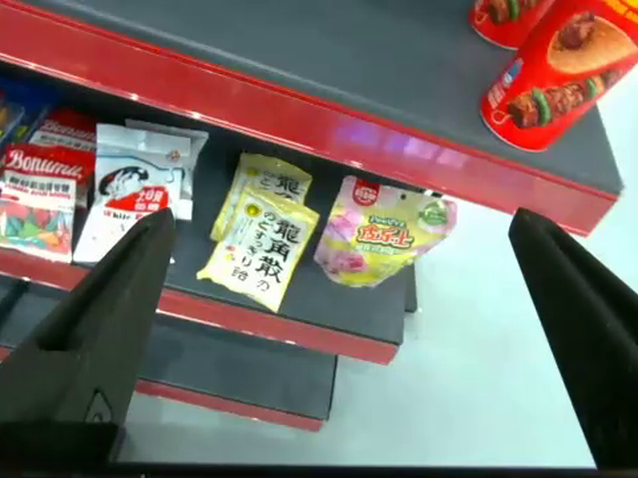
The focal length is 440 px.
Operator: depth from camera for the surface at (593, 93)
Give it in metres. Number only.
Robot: 0.290
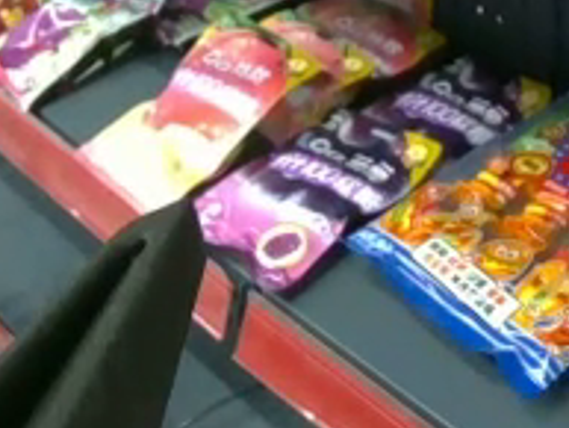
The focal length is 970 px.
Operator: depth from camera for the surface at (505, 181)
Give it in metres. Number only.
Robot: 0.587
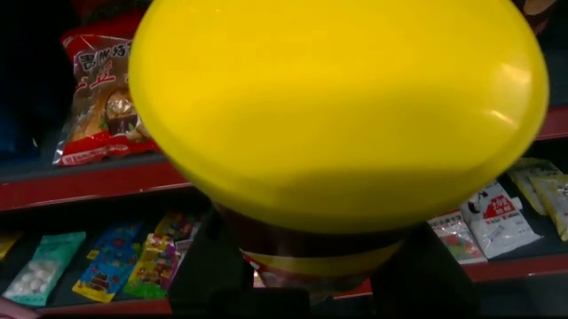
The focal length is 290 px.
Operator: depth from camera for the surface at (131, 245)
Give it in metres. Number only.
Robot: 0.808
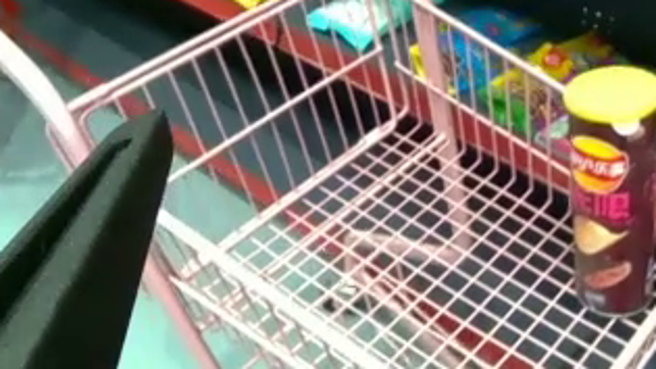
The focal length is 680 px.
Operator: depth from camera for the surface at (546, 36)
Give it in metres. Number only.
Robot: 1.026
